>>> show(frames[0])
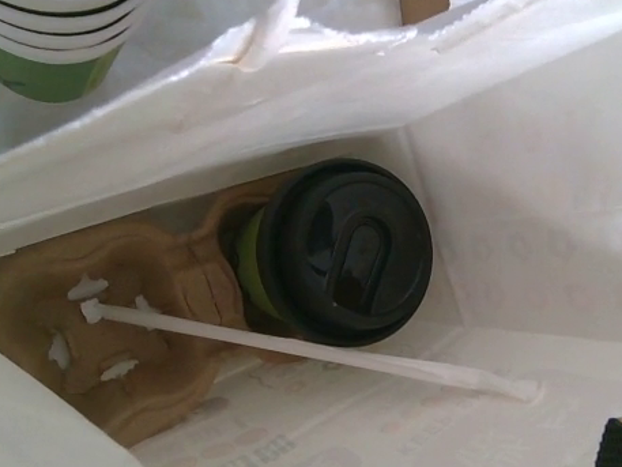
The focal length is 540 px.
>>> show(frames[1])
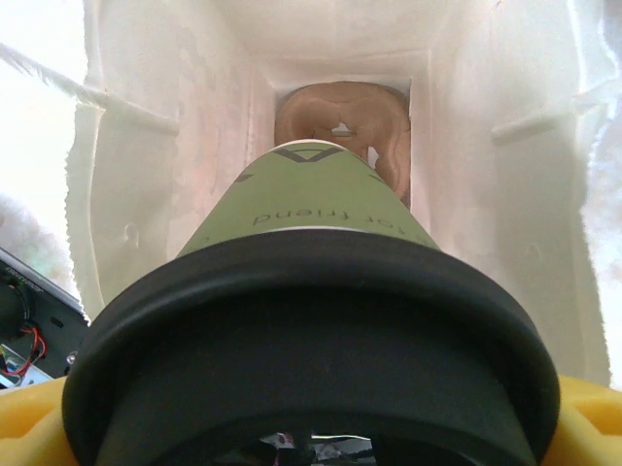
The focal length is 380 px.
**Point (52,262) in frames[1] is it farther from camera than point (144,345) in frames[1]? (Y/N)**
Y.

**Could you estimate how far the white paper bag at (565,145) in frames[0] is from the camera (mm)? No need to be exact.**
About 202 millimeters.

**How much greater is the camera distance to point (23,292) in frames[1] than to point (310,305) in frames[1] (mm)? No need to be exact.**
About 326 millimeters.

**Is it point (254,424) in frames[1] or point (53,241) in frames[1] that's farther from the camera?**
Point (53,241) in frames[1].

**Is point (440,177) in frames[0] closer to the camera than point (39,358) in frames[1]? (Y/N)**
Y.

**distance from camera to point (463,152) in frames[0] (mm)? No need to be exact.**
About 242 millimeters.

